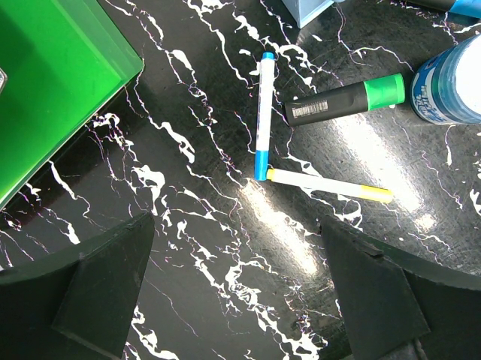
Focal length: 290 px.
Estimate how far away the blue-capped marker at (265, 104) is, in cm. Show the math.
Physical span ≈ 12.2 cm
Endpoints: (261, 180), (268, 52)
Span in the image = √((268 − 261)² + (180 − 52)²) = 128 px
Depth = focal length × physical span / span in the image = 290 × 12.2 / 128 = 27.6 cm
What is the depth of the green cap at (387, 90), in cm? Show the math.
Physical span ≈ 3.2 cm
Endpoints: (366, 95), (404, 87)
Span in the image = √((404 − 366)² + (95 − 87)²) = 39 px
Depth = focal length × physical span / span in the image = 290 × 3.2 / 39 = 23.8 cm
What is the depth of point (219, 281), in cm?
33.0
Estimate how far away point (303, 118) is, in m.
0.277
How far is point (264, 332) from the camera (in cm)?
33.3
